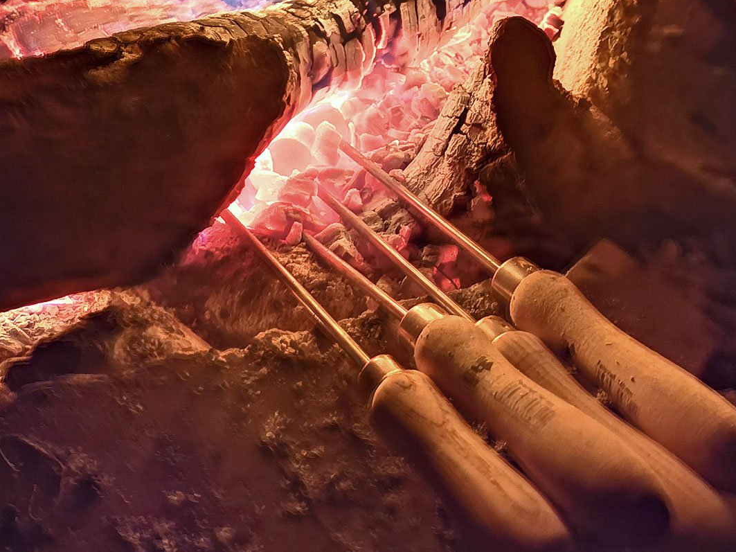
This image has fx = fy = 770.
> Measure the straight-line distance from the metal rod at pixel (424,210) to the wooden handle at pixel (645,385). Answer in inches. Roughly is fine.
~6 inches
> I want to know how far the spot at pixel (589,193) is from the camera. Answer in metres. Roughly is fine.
~0.37 metres
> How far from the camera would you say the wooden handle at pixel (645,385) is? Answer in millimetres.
~282 millimetres
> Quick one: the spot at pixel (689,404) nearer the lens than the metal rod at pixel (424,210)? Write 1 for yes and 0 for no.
1
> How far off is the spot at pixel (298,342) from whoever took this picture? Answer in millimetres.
~335 millimetres
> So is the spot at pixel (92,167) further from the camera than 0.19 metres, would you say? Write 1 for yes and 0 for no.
1
